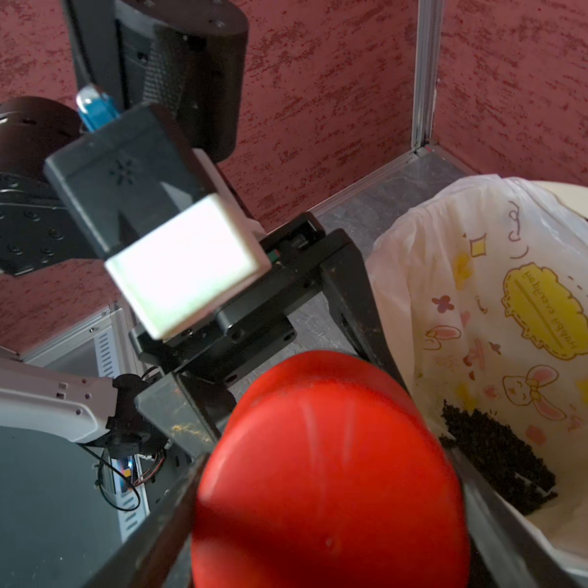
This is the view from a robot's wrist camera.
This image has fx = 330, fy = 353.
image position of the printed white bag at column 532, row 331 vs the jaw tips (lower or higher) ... higher
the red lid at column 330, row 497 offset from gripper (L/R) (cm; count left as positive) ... -0.1
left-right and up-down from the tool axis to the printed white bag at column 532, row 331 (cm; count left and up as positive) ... -21.8, -10.6
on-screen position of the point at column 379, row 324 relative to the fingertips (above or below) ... above
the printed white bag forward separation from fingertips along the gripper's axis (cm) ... 23.1
